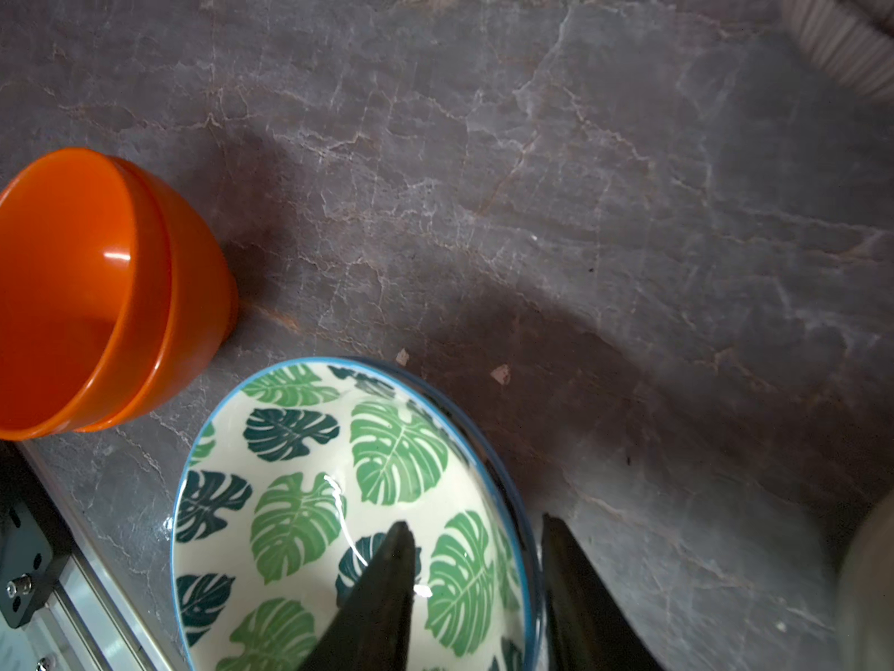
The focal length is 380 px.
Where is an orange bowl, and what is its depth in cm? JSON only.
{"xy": [62, 285], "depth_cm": 18.6}
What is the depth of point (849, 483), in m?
0.13
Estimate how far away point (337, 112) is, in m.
0.19
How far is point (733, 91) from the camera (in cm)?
14.0
